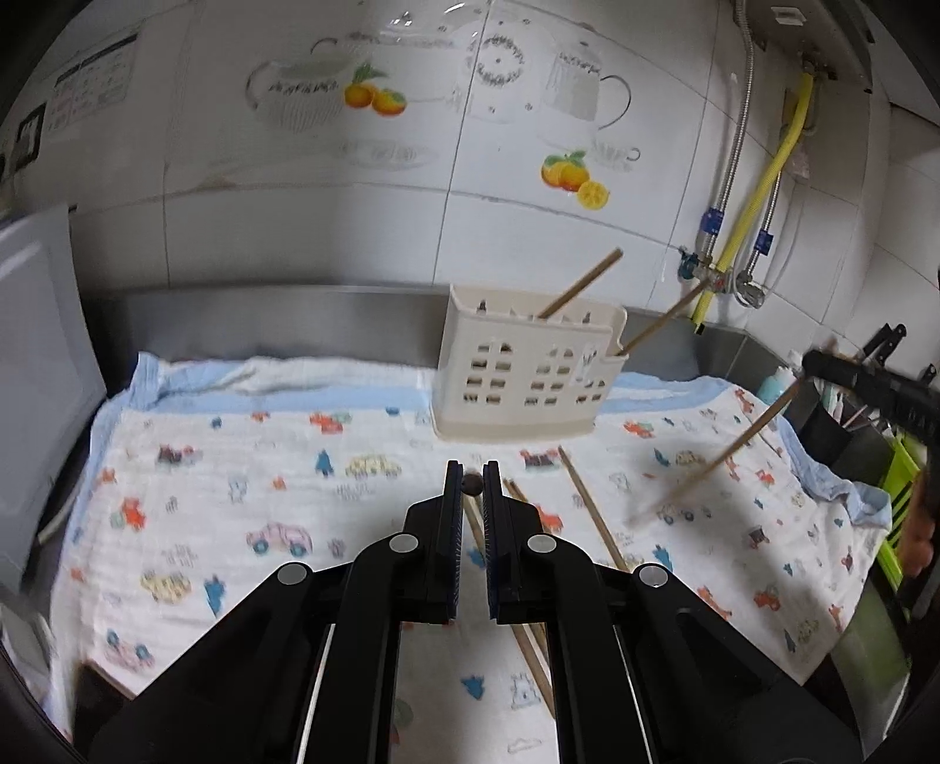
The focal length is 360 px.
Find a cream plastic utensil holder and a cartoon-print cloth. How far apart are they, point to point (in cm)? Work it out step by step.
Cream plastic utensil holder: at (529, 377), depth ≈ 33.9 cm
Cartoon-print cloth: at (235, 471), depth ≈ 27.1 cm
Gap across the image ≈ 28.2 cm
Depth gap = 33.9 - 27.1 = 6.8 cm
Distance = √(gap across the image² + depth gap²) = √(28.2² + 6.8²) = 29.0 cm
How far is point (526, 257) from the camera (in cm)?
42.4
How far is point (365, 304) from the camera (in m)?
0.374
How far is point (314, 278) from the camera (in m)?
0.370
